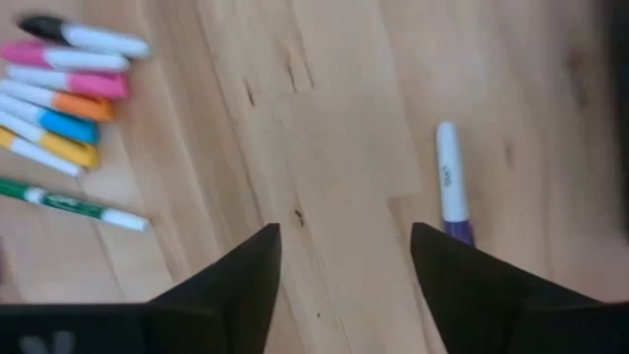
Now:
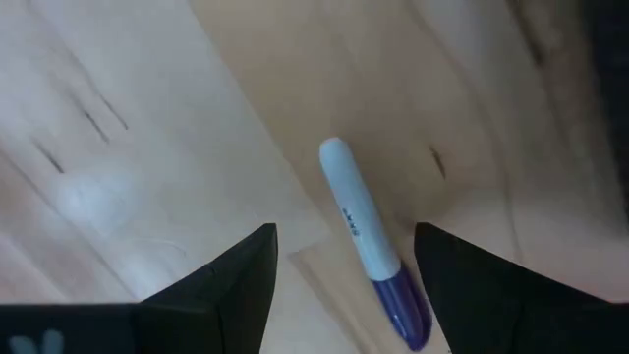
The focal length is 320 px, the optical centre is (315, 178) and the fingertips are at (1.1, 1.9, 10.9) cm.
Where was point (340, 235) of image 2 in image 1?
[429, 190]
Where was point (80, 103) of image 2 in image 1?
[288, 60]
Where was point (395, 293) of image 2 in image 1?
[461, 233]
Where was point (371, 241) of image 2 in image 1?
[456, 192]
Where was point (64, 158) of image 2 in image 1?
[259, 98]
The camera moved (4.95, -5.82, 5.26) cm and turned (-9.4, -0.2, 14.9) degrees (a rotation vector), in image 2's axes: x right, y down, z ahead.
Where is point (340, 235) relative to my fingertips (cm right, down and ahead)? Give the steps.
Same point in image 1: (429, 190)
Lens distortion: small
Without the rotation = (429, 190) rotated by (9.4, 0.2, -14.9) degrees = (424, 107)
Shift in y = 107 − 235 = -128 px
Pixels from centre = 107 − 178 = -71 px
Depth = (focal length × move down − pixels from centre × move ahead) / shift = (320 × (-5.82) − (-71) × 5.26) / (-128) = (-1862.4 − (-373.46)) / (-128) = -1488.94 / (-128) = 11.6 cm
Right of the camera = (x − centre x) × depth / focal length = (340 − 315) × 11.6 / 320 = 0.9 cm
Down from the camera = (y − centre y) × depth / focal length = (235 − 178) × 11.6 / 320 = 2.1 cm
From the fingertips = (right, down, depth) − fingertips = (0.9, 2.1, 11.6) − (1.1, 1.9, 10.9) = (-0.2, 0.2, 0.7) cm
Between the fingers? maybe
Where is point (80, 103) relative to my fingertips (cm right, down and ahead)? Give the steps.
Same point in image 1: (288, 60)
Lens distortion: small
Without the rotation = (288, 60) rotated by (9.4, 0.2, -14.9) degrees = (248, 9)
Shift in x = 248 − 80 = 168 px
Pixels from centre = 248 − 315 = -67 px
Depth = (focal length × move right − pixels from centre × move ahead) / shift = (320 × 4.95 − (-67) × 5.26) / 168 = (1584 − (-352.42)) / 168 = 1936.42 / 168 = 11.5 cm
Right of the camera ≈ -8.6 cm
Down from the camera ≈ -2.7 cm
From the fingertips = (right, down, depth) − fingertips = (-8.6, -2.7, 11.5) − (1.1, 1.9, 10.9) = (-9.7, -4.6, 0.6) cm
Between the fingers? no
